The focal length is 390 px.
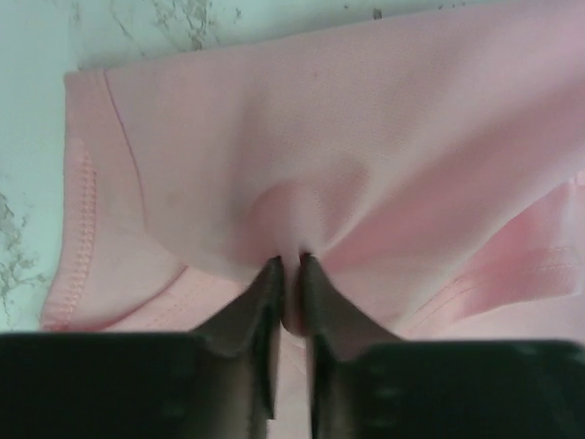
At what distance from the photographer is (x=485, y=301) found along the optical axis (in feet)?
0.66

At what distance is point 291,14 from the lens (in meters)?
0.15

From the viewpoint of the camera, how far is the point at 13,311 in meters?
0.17

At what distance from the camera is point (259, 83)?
162mm

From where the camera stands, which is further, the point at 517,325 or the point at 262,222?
the point at 517,325

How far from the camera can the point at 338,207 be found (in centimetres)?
18.1

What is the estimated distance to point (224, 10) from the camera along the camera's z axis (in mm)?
150

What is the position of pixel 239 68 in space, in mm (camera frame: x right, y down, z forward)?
(-22, -62, 158)

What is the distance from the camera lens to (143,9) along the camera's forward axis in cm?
14.6

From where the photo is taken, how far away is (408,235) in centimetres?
19.0

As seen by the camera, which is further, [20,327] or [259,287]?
[20,327]

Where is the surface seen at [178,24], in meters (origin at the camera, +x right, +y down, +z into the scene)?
(-0.044, -0.076, 0.149)

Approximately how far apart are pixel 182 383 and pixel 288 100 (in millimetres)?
145

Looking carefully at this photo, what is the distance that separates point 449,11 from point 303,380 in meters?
0.18

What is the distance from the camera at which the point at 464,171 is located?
183 millimetres

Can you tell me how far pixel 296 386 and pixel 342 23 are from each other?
174 mm

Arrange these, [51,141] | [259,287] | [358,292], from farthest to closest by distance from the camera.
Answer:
[358,292] > [51,141] > [259,287]

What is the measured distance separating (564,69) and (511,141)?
1.40 inches

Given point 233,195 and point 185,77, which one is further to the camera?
point 233,195

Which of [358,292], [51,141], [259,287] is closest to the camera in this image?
[259,287]

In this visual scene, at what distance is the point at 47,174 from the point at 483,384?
17.5 centimetres

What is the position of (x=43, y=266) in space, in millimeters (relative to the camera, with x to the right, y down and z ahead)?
(-109, 21, 169)

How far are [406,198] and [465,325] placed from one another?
79 mm
